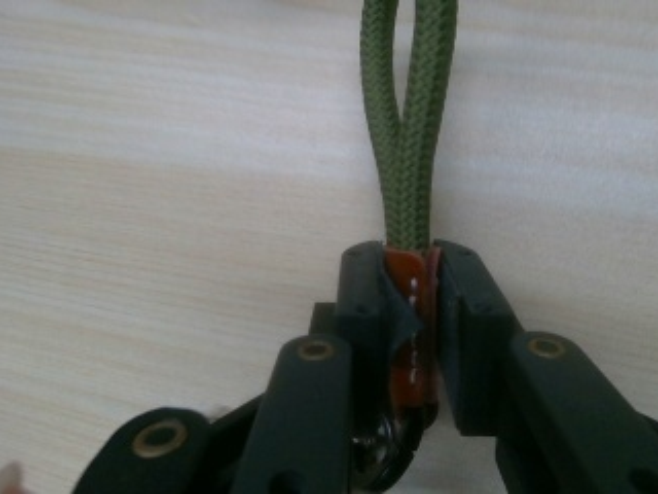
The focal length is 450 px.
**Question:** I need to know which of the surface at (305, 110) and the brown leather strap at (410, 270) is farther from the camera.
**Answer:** As for the surface at (305, 110) and the brown leather strap at (410, 270), the farther away is the surface at (305, 110).

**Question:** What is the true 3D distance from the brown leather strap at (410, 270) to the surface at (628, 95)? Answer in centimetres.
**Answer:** Between the brown leather strap at (410, 270) and the surface at (628, 95), the distance is 7.5 centimetres.

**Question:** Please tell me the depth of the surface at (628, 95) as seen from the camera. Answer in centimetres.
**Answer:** The z-distance from the camera to the surface at (628, 95) is 10.5 centimetres.

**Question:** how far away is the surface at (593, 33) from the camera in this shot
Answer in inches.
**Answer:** The range from the camera to the surface at (593, 33) is 4.3 inches.

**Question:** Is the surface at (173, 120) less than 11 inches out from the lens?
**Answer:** Yes.

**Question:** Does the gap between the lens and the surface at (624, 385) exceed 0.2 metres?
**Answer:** No.

